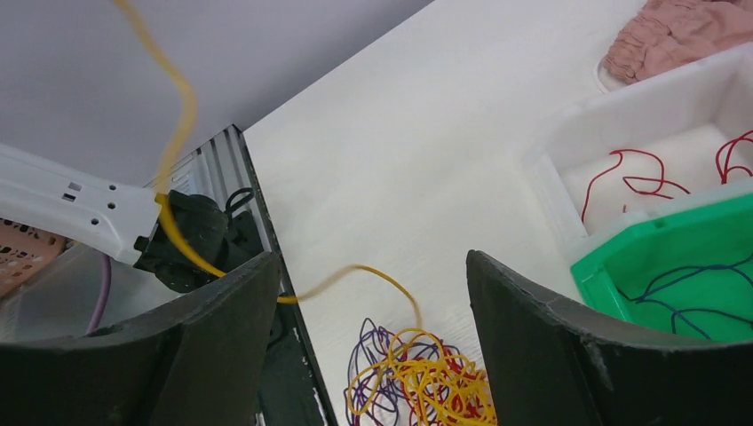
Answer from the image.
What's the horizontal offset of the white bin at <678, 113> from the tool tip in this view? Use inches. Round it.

11 in to the right

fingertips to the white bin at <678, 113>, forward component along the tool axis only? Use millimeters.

roughly 200 mm

